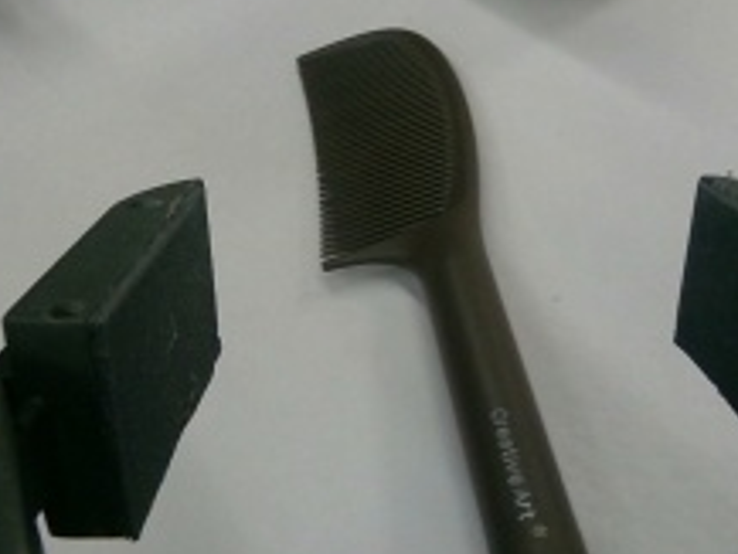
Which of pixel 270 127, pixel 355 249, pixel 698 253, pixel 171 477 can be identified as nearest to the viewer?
pixel 698 253

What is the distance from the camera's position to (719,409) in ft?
0.54

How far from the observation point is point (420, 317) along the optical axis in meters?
0.20

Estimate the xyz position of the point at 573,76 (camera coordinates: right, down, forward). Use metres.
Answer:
(0.067, -0.066, 0.237)

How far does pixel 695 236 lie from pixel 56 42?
30.0cm

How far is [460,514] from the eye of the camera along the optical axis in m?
0.17

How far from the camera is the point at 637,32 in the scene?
243 mm

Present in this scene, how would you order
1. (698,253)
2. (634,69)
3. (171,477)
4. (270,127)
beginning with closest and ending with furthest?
1. (698,253)
2. (171,477)
3. (634,69)
4. (270,127)

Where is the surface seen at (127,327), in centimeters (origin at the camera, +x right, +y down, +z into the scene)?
(-2.4, 0.5, 7.6)

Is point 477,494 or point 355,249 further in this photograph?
point 355,249

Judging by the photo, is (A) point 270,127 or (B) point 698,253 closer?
(B) point 698,253

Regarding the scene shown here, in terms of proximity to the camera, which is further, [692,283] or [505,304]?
[505,304]

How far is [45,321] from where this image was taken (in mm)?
71

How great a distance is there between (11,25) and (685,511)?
1.097 ft

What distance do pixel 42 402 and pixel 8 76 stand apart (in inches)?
11.22

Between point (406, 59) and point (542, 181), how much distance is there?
0.07 meters

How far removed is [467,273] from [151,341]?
0.378 feet

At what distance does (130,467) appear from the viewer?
7.7 centimetres

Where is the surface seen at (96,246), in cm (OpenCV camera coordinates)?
(-3.1, -0.4, 8.5)

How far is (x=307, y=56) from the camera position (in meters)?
0.27

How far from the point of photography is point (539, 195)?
21.2 centimetres

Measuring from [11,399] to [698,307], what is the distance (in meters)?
0.08

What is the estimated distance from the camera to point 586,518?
159 mm
